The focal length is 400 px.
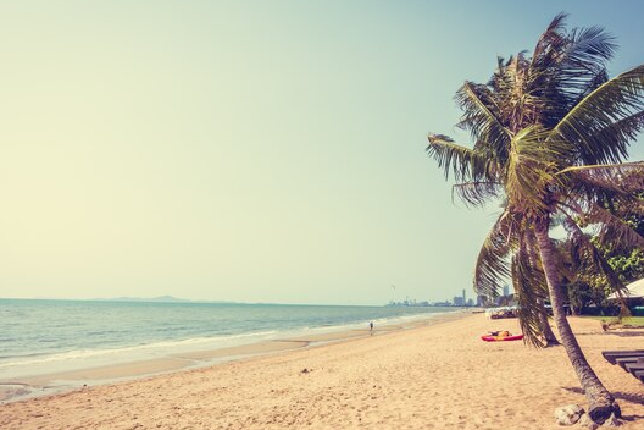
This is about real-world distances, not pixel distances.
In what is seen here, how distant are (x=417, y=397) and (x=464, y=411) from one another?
5.44ft

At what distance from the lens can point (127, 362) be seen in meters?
23.1

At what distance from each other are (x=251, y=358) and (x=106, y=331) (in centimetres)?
3292

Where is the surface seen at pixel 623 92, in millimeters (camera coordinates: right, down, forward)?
(5437, -2195, 7277)

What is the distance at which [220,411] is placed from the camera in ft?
33.3

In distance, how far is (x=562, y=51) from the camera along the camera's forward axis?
832 cm

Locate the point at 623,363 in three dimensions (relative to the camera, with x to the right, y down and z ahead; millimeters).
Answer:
(7544, 3719, 9848)

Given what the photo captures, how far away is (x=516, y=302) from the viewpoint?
903 centimetres

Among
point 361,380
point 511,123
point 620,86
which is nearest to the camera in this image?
point 620,86

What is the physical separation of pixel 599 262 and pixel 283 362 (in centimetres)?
1533

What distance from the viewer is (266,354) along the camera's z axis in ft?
82.4

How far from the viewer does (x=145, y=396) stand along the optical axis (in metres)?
12.9

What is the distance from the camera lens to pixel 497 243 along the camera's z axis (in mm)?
9422

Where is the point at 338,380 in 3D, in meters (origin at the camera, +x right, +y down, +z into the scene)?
(0.55, 5.56, 13.14)

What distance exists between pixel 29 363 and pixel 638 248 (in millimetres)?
28963

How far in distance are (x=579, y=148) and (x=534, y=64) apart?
2.04m

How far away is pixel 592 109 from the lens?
7.56m

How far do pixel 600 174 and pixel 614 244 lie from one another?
1.80m

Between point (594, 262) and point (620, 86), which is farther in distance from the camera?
point (594, 262)

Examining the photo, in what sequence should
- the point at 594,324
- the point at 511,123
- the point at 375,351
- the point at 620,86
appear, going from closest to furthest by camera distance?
1. the point at 620,86
2. the point at 511,123
3. the point at 375,351
4. the point at 594,324

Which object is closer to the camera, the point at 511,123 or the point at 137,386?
the point at 511,123

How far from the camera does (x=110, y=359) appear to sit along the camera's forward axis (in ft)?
79.8
